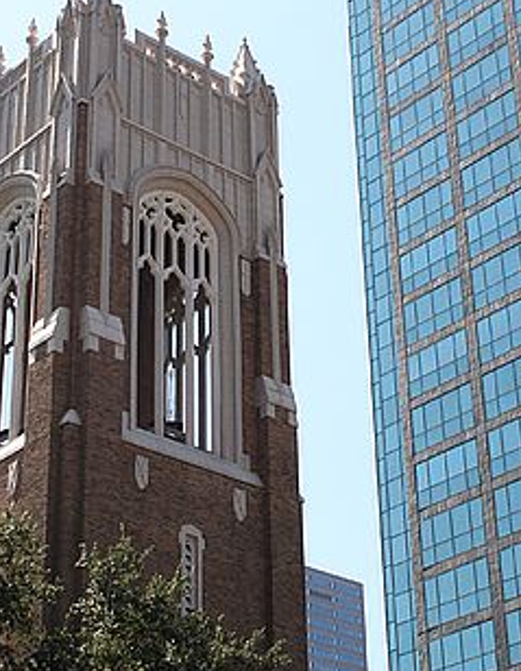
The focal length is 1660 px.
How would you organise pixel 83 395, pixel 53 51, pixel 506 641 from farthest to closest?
1. pixel 506 641
2. pixel 53 51
3. pixel 83 395

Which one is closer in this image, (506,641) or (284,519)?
(284,519)

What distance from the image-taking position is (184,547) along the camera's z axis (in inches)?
1272

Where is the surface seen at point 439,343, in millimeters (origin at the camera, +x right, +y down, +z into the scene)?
(8217, 351, 76237)

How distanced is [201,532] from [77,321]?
484 cm

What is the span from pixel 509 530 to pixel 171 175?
121ft

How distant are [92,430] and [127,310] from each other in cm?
343

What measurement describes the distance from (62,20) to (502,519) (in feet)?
127

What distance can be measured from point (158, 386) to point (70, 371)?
2790 mm

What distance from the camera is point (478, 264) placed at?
7577 centimetres

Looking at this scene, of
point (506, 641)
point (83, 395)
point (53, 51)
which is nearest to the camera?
point (83, 395)

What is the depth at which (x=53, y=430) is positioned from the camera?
103 feet

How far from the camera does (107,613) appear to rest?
2379 cm

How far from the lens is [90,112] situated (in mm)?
35953

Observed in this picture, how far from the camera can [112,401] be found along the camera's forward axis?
32384mm

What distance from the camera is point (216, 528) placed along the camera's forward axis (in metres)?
33.2

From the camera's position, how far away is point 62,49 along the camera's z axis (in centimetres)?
3718

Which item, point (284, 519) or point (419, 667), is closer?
point (284, 519)

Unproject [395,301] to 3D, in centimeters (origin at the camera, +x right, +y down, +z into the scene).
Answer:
(649, -162, 7971)

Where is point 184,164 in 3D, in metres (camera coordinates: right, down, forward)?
(-1.71, -3.84, 37.45)

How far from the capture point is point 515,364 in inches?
2828

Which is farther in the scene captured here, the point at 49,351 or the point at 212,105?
the point at 212,105

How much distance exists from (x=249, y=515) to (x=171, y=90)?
10.4 metres
